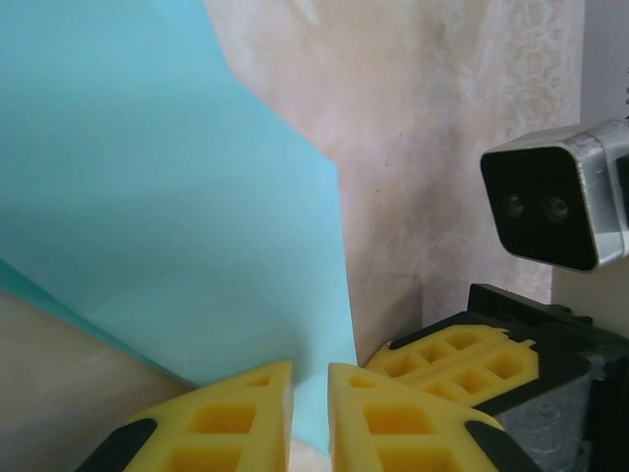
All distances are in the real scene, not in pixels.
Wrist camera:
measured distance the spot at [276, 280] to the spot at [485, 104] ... 17.0 cm
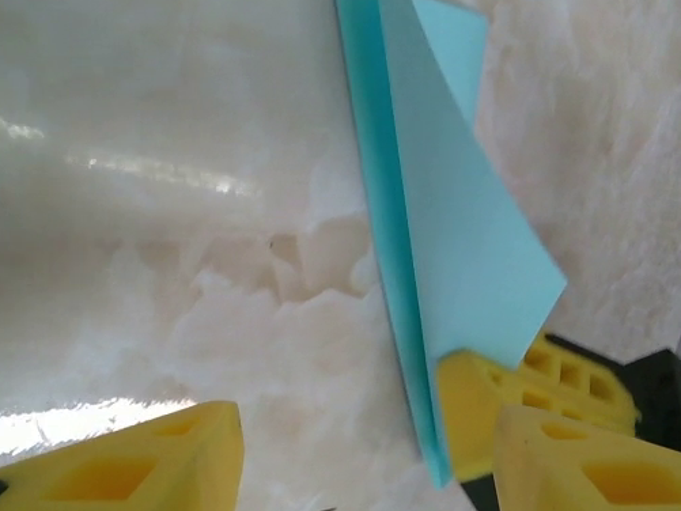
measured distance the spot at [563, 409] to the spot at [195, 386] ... 10.7 cm
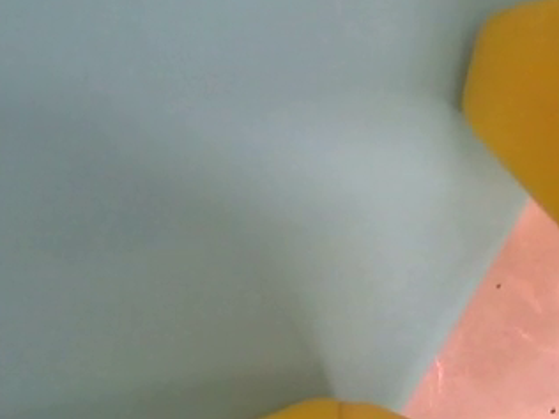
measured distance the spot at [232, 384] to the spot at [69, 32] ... 4.6 cm
